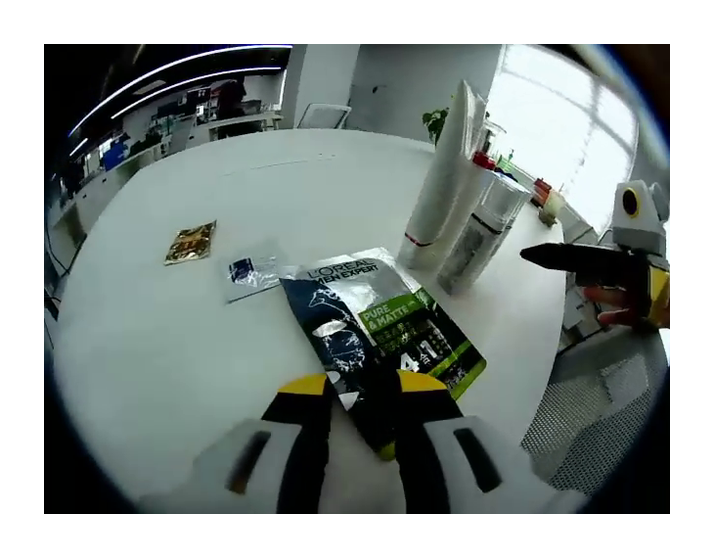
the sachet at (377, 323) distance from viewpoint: 15.4 centimeters
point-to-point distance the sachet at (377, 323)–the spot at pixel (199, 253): 19.6 centimeters
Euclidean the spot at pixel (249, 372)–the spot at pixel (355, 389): 7.2 centimeters
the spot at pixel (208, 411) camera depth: 8.5 centimeters
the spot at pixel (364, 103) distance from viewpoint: 245.9 centimeters
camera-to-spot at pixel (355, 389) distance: 12.0 centimeters
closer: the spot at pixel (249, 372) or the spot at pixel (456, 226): the spot at pixel (249, 372)
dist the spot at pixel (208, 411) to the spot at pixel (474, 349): 21.0 centimeters
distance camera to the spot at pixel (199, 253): 17.0 centimeters
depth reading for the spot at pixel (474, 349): 15.1 centimeters
